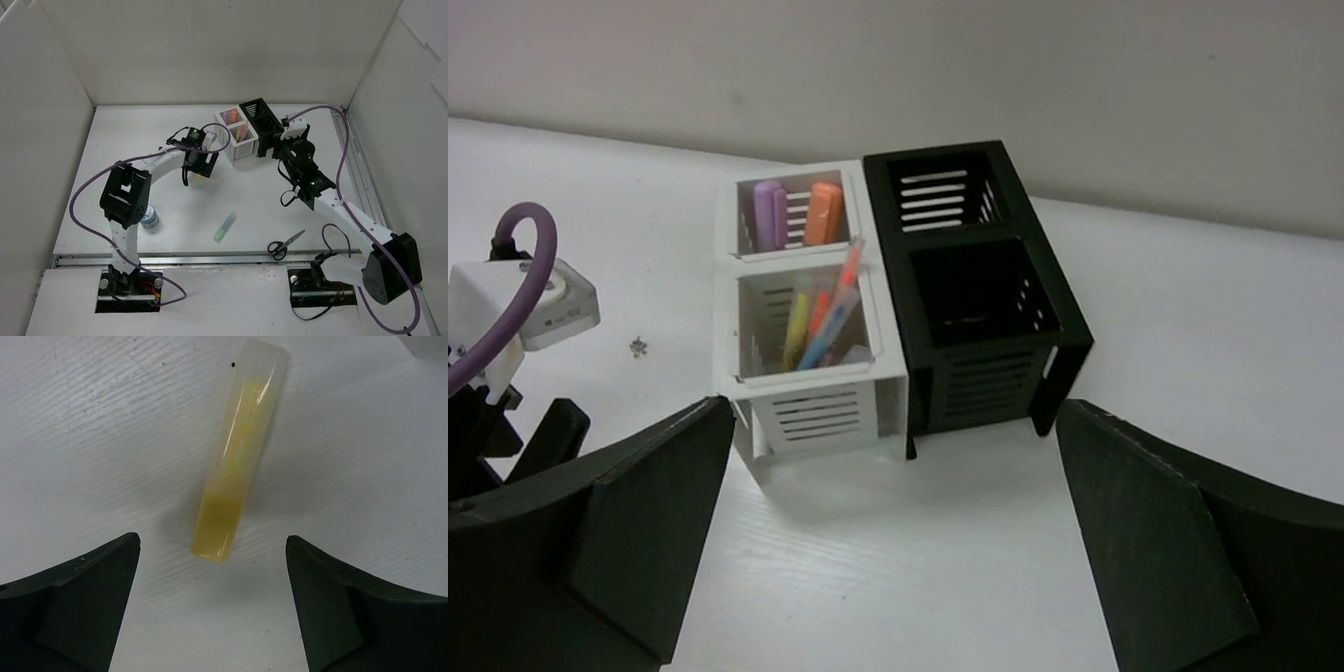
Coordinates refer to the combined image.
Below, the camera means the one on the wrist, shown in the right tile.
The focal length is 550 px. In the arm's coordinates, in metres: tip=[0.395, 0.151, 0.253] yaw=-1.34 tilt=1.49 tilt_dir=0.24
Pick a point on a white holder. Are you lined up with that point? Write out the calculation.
White holder: at (812, 413)
Where the gripper would land if lowered vertically: (902, 599)
Error right in the image ≈ -0.055 m
Error up in the image ≈ 0.091 m
Image right, in the arm's axes = (cos(yaw), sin(yaw)) = (cos(-1.34), sin(-1.34)) = (0.229, -0.973)
Image up, in the arm's axes = (-sin(yaw), cos(yaw)) = (0.973, 0.229)
Move = error right * image right + error up * image up = -0.055 * (0.229, -0.973) + 0.091 * (0.973, 0.229) = (0.076, 0.074) m
Goal = tip + move = (0.395, 0.151) + (0.076, 0.074) = (0.471, 0.225) m
Distance to move = sqrt(0.076^2 + 0.074^2) = 0.106 m
Lined up (within 0.02 m)? 0.106 >= 0.02, so no
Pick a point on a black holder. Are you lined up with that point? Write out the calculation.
Black holder: at (987, 385)
Where the gripper would land if lowered vertically: (902, 599)
Error right in the image ≈ 0.054 m
Error up in the image ≈ 0.109 m
Image right, in the arm's axes = (cos(yaw), sin(yaw)) = (cos(-1.34), sin(-1.34)) = (0.229, -0.973)
Image up, in the arm's axes = (-sin(yaw), cos(yaw)) = (0.973, 0.229)
Move = error right * image right + error up * image up = 0.054 * (0.229, -0.973) + 0.109 * (0.973, 0.229) = (0.118, -0.028) m
Goal = tip + move = (0.395, 0.151) + (0.118, -0.028) = (0.513, 0.123) m
Distance to move = sqrt(0.118^2 + (-0.028)^2) = 0.121 m
Lined up (within 0.02 m)? 0.121 >= 0.02, so no
